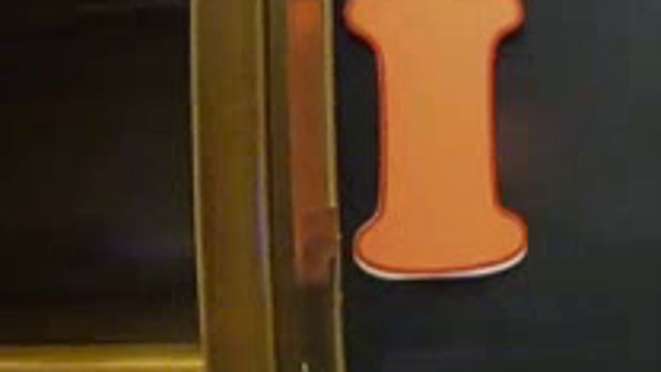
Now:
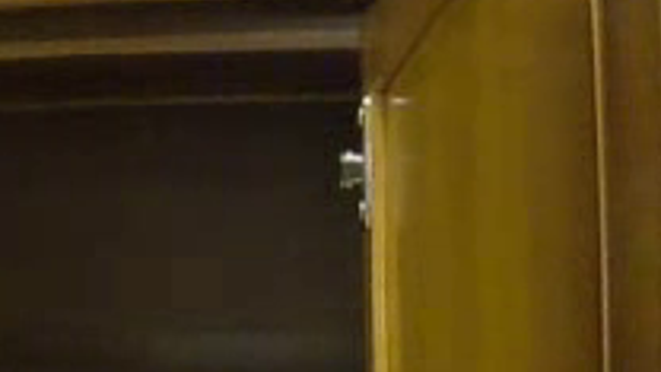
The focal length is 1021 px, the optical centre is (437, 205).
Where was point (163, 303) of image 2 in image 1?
[102, 208]
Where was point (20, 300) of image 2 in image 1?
out of view
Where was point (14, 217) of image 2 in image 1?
out of view
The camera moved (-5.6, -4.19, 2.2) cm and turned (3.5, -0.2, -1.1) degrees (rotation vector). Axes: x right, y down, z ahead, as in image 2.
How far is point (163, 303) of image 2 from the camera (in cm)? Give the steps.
Same point in image 1: (102, 208)
Lens distortion: too large to triangulate
Estimated depth ≈ 78.6 cm
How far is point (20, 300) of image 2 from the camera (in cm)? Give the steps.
Same point in image 1: out of view, so can't triangulate
Estimated depth ≈ 78.2 cm
